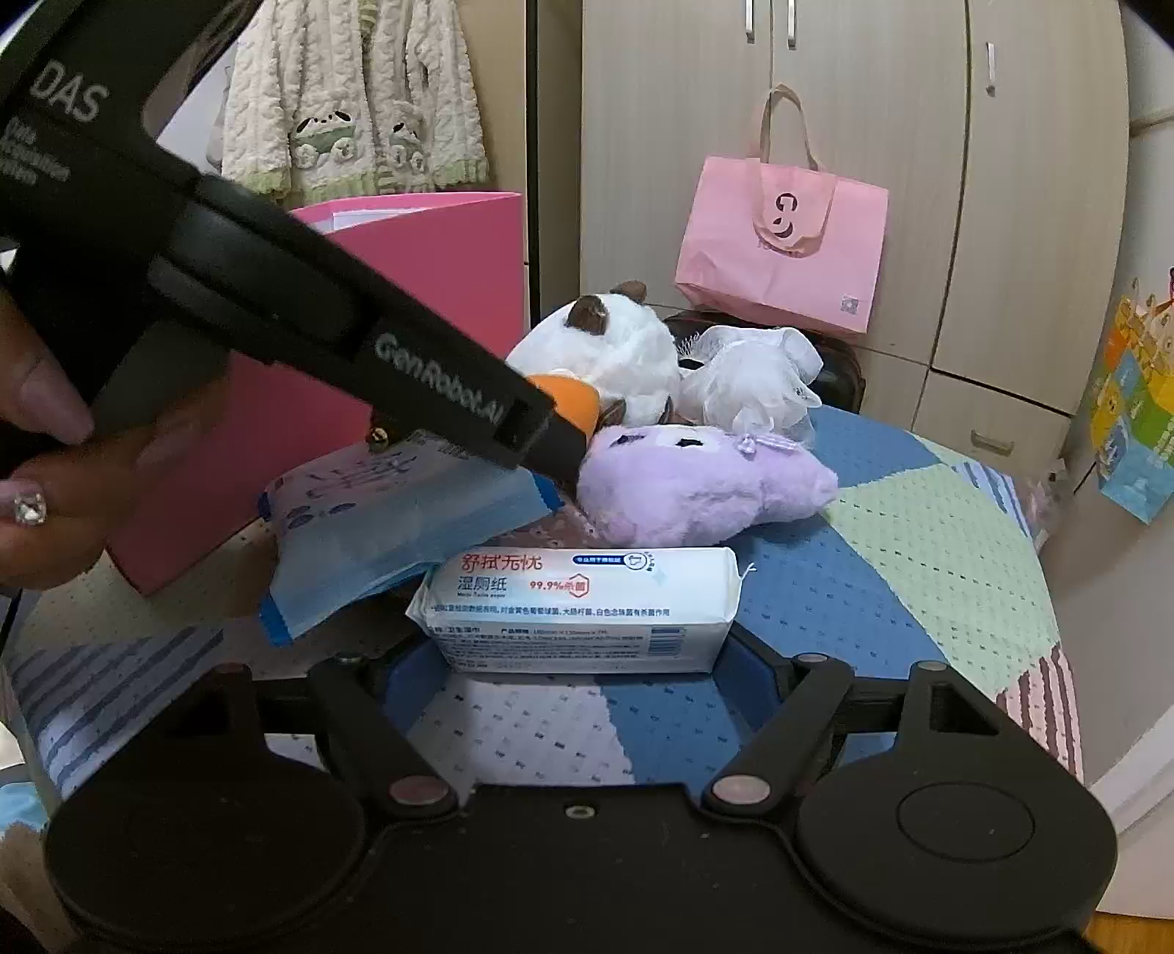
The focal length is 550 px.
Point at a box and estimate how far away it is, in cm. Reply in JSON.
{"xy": [499, 607], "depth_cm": 12.1}
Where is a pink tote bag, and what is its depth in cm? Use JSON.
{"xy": [780, 243], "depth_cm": 73.9}
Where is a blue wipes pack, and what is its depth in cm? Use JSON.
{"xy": [360, 521], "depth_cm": 13.7}
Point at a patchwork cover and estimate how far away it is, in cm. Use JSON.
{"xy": [923, 564], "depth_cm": 19.8}
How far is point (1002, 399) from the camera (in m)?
0.79
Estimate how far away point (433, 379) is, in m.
0.09
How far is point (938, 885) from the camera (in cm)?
3.5
